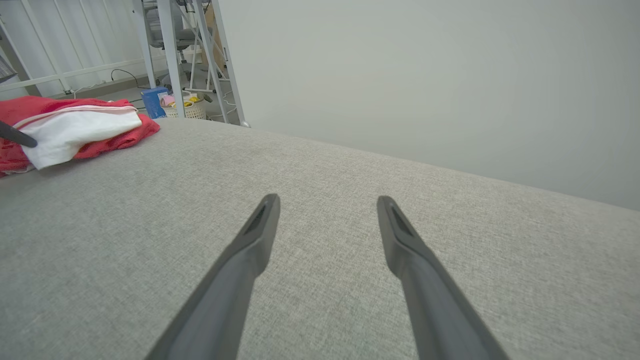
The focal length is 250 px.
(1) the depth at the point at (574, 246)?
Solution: 17.1cm
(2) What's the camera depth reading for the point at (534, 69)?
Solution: 33.9cm
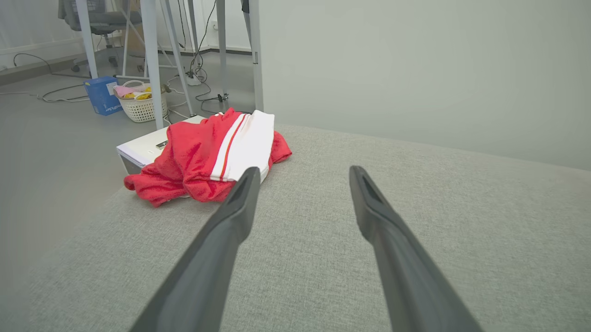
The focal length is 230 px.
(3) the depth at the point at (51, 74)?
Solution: 201.4cm
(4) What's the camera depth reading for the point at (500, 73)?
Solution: 50.3cm
